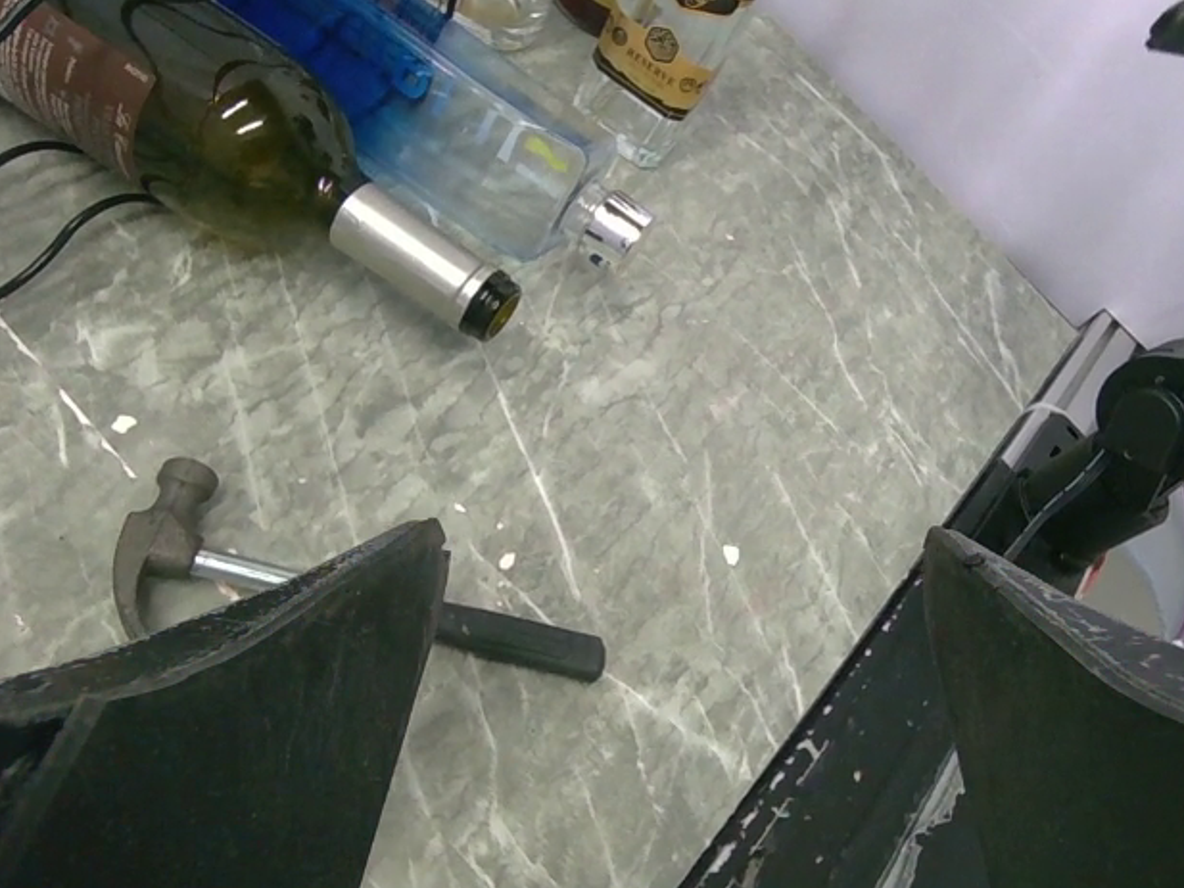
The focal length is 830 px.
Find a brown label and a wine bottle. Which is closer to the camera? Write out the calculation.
Brown label: at (641, 58), depth ≈ 45.2 cm
Wine bottle: at (144, 75), depth ≈ 27.5 cm
Depths: 27.5 < 45.2
Closer: wine bottle
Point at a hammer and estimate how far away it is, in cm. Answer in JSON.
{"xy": [160, 551], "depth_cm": 26.0}
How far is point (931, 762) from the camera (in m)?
0.38
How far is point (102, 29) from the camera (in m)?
0.28
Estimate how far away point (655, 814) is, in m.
0.31
